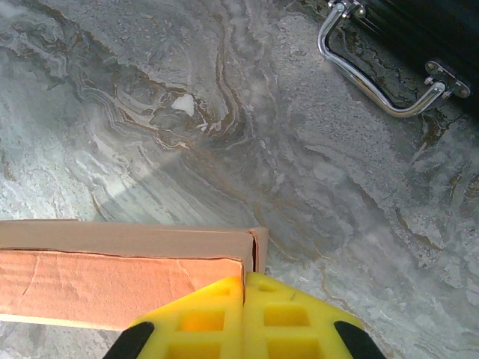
<question>How far does the box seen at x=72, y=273 sit from the gripper fingertips in millimeters? Digits only.</question>
<answer>76</answer>
<question>Which direction, left or right, aligns the end effector with the metal handle?</question>
<answer>right</answer>
<question>At what distance from the camera does the metal handle appear in millimeters? Digits only.</question>
<answer>231</answer>
